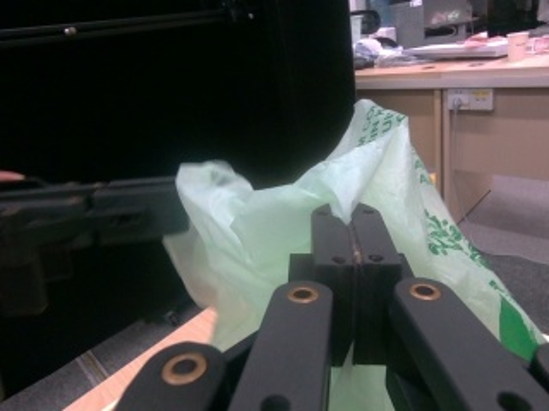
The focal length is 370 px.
The distance between the lens and pixel (292, 127) is 1.41 metres.
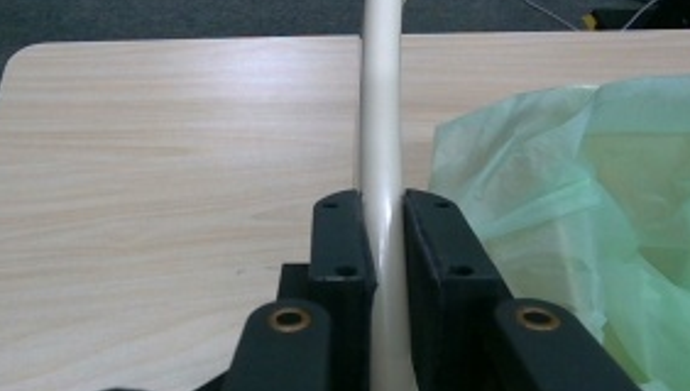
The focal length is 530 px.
The distance between the lens and pixel (678, 32) is 0.49 metres.
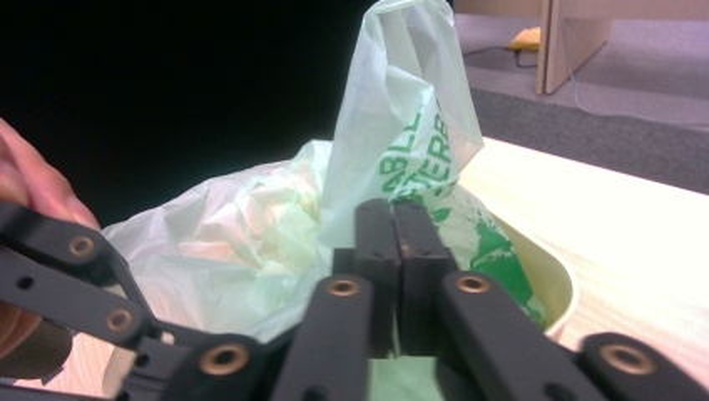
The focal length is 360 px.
The distance between the lens and pixel (597, 132) is 1.34 metres.
